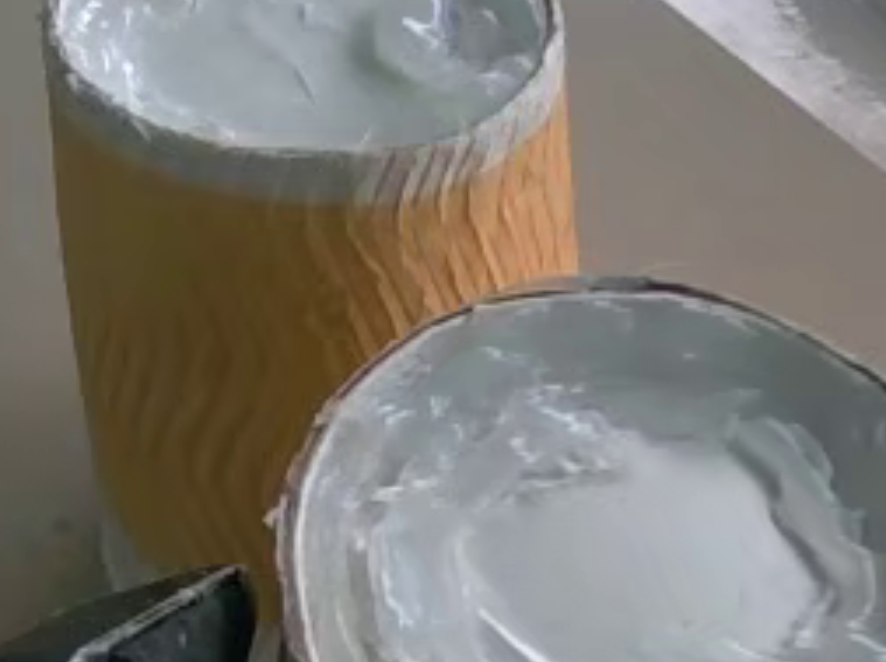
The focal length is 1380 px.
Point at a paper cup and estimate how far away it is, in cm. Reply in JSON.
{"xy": [295, 187], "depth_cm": 12.6}
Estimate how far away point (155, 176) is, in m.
0.128
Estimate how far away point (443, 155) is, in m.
0.129
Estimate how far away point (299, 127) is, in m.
0.130
